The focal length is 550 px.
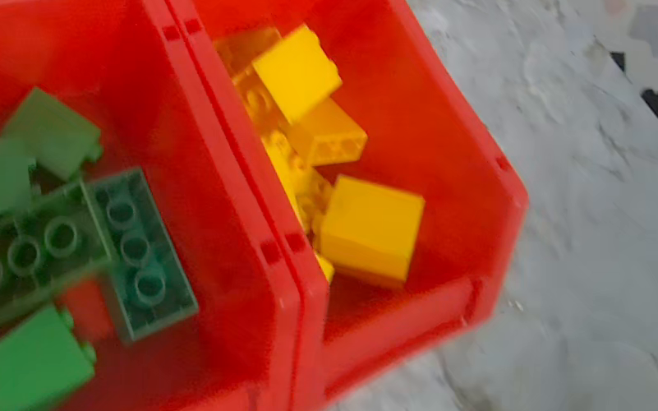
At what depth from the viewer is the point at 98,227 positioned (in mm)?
192

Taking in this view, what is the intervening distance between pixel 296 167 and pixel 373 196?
1.59 inches

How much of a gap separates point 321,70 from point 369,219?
68 millimetres

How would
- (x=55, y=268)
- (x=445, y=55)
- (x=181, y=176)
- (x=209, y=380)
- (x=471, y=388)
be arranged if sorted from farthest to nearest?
(x=445, y=55), (x=471, y=388), (x=209, y=380), (x=181, y=176), (x=55, y=268)

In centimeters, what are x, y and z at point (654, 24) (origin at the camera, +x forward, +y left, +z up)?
(55.6, -24.8, 14.3)

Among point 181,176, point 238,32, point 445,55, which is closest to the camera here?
point 181,176

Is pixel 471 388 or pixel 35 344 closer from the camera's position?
pixel 35 344

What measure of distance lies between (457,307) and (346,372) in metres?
0.066

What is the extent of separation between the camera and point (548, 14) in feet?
1.604

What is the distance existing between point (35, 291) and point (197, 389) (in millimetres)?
82

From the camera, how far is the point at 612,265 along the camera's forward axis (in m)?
0.416

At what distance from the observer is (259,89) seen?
26.3 centimetres

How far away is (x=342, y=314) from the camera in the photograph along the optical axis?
29.5 centimetres

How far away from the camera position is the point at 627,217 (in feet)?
1.445

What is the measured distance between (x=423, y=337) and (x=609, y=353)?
152 millimetres

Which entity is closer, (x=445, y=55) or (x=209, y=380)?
(x=209, y=380)

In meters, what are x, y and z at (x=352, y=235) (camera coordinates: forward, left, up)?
(0.273, -0.007, -0.012)

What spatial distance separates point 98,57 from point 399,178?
0.526ft

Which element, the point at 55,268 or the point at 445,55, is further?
the point at 445,55

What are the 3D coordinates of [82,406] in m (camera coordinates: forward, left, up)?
(0.212, 0.098, -0.077)

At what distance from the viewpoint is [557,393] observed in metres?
0.355

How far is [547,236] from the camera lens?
15.61 inches

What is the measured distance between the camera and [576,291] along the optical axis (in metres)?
0.391
